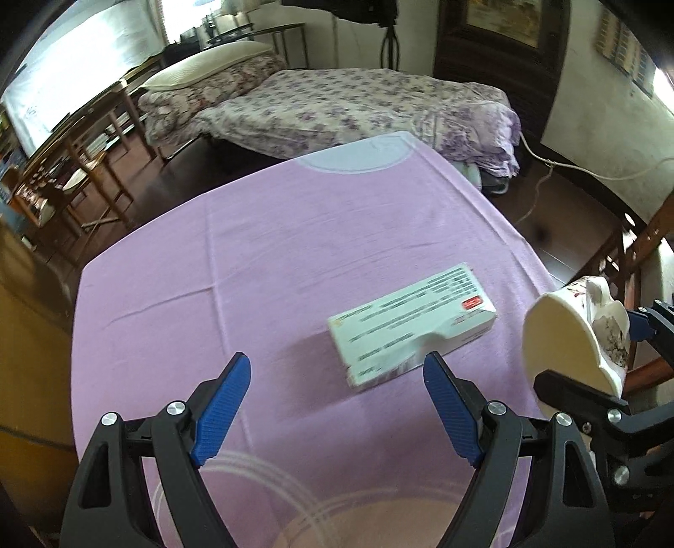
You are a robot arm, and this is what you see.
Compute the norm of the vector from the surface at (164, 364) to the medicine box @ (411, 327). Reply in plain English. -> Estimated: 175 mm.
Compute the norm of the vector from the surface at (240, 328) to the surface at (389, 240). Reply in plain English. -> Estimated: 128 mm.
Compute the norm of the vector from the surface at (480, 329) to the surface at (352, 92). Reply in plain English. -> Estimated: 1057 mm.
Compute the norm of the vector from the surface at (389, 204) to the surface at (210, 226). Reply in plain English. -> Estimated: 167 mm.
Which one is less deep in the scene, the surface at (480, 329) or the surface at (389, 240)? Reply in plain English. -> Should be the surface at (480, 329).
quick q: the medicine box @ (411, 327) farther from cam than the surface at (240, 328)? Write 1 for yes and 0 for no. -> 0
